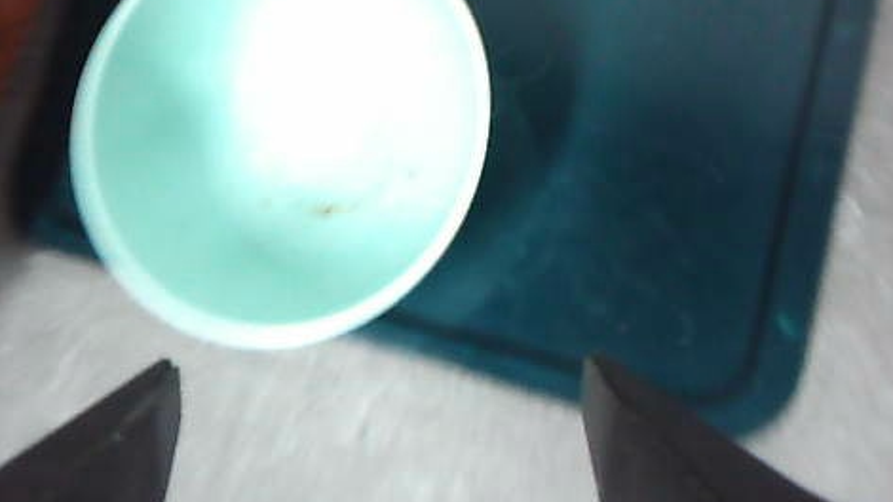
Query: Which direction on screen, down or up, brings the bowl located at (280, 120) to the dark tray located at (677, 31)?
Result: up
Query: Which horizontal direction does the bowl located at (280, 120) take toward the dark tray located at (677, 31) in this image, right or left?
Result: right
